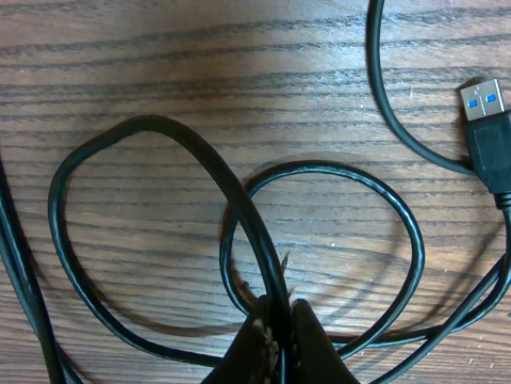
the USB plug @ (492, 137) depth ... 12.7 centimeters
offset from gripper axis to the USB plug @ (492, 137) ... 7.6 centimeters right; 3.5 centimeters up
